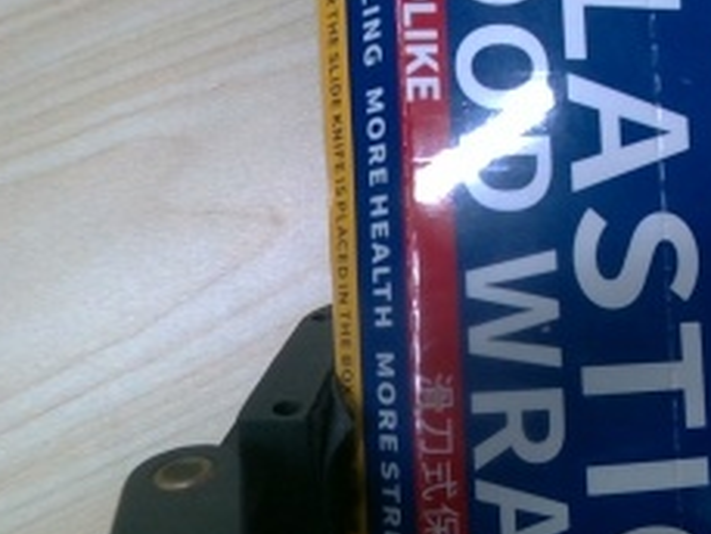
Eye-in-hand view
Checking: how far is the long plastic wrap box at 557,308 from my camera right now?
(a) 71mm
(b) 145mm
a
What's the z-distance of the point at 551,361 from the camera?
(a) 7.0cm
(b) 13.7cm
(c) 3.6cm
a
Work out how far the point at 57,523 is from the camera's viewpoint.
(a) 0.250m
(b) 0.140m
b
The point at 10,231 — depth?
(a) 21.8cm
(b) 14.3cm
b
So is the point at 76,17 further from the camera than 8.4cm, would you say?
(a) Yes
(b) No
a
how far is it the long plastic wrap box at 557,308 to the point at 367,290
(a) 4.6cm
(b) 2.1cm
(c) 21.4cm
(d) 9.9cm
b
